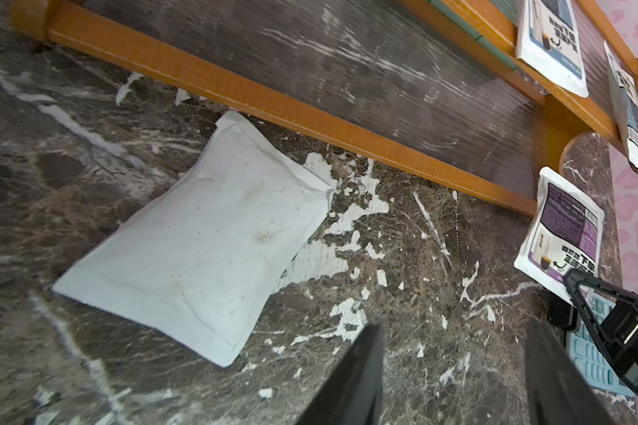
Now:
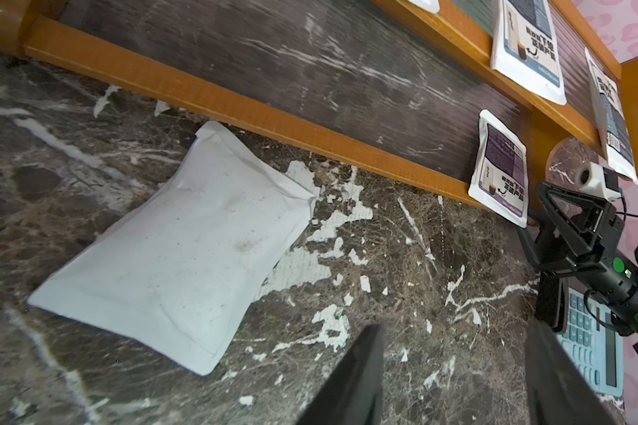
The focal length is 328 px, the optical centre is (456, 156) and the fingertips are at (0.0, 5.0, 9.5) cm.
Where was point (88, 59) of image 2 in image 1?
[111, 45]
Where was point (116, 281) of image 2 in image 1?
[139, 270]
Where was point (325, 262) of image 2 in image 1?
[342, 255]
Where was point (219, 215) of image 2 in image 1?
[240, 206]
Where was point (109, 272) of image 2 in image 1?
[132, 261]
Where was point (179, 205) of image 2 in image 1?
[201, 195]
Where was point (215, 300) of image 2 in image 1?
[236, 291]
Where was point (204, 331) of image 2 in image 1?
[225, 322]
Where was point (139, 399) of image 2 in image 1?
[161, 390]
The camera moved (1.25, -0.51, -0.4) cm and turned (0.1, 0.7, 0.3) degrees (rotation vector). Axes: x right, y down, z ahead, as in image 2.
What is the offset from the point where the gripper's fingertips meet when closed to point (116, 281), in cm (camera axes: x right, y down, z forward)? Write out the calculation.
Match in image 1: (139, 270)
Lens distortion: small
With the camera's turn undone = (139, 270) rotated by (-0.1, -0.7, -0.3) degrees = (132, 274)
Parallax in x = 132 - 116 = 16 px
Pixels from centre = 132 - 456 = -324 px
Depth = (focal length · move right - pixels from centre · move ahead) / parallax = (328 · 1.25 - (-324) · (-0.4)) / 16 = (410 - 129.6) / 16 = 280.4 / 16 = 17.5 cm
Right of the camera ≈ -18.2 cm
Down from the camera ≈ 6.3 cm
Offset = (right, down, depth) - fingertips = (-18.2, 6.3, 17.5) - (0.0, 5.0, 9.5) = (-18.2, 1.3, 8.0) cm
Between the fingers? no
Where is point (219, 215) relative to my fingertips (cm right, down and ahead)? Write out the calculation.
Match in image 1: (240, 206)
Lens distortion: small
With the camera's turn undone = (240, 206) rotated by (-0.1, -0.7, -0.3) degrees = (234, 208)
Parallax in x = 234 - 219 = 15 px
Pixels from centre = 234 - 456 = -222 px
Depth = (focal length · move right - pixels from centre · move ahead) / parallax = (328 · 1.25 - (-222) · (-0.4)) / 15 = (410 - 88.8) / 15 = 321.2 / 15 = 21.4 cm
Right of the camera ≈ -15.5 cm
Down from the camera ≈ 3.7 cm
Offset = (right, down, depth) - fingertips = (-15.5, 3.7, 21.4) - (0.0, 5.0, 9.5) = (-15.5, -1.3, 11.9) cm
Between the fingers? no
